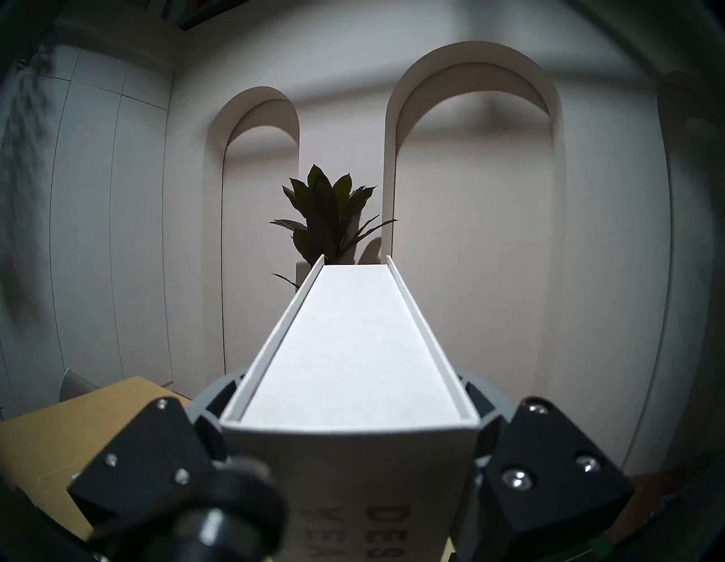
- What's the as-the-crow-flies distance from the spot at pixel x=515, y=112 to the spot at pixel x=371, y=84?
A. 32 centimeters B. 110 centimeters C. 48 centimeters D. 73 centimeters
- D
- Let me know the depth of the spot at pixel x=397, y=140.
A. 146 centimeters B. 320 centimeters C. 702 centimeters
- A
- which one is more distant the spot at pixel x=515, y=112 or the spot at pixel x=245, y=210
A. the spot at pixel x=245, y=210 B. the spot at pixel x=515, y=112
- A
- Give me the range from the camera to the spot at pixel x=371, y=84.
A. 129 centimeters B. 262 centimeters C. 64 centimeters D. 530 centimeters
- A
- distance from the spot at pixel x=397, y=140 to the spot at pixel x=248, y=76?
A. 73 centimeters B. 106 centimeters
- B
- Tell which is farther away: the spot at pixel x=518, y=36 or the spot at pixel x=248, y=76.
A. the spot at pixel x=248, y=76 B. the spot at pixel x=518, y=36
- A
- The spot at pixel x=252, y=80 and the spot at pixel x=518, y=36: distance?
A. 151 centimeters B. 254 centimeters
- A
